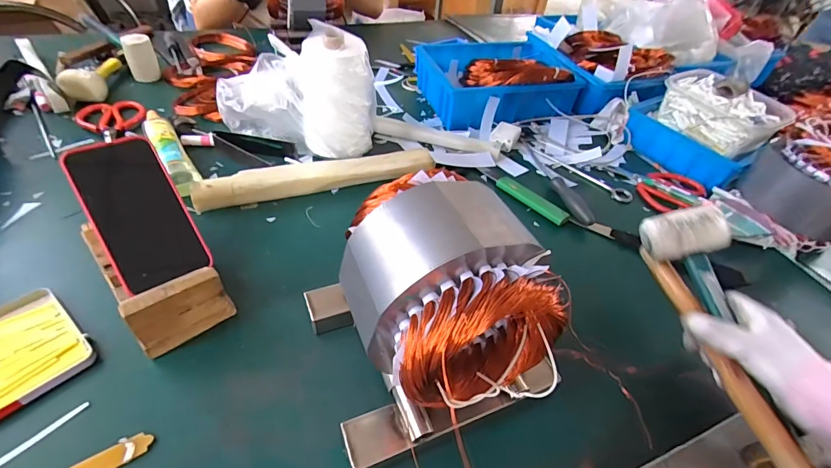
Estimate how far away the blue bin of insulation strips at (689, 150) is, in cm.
67.9
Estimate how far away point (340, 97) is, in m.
0.548
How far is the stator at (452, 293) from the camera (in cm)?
31.5
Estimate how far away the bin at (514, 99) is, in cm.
78.5
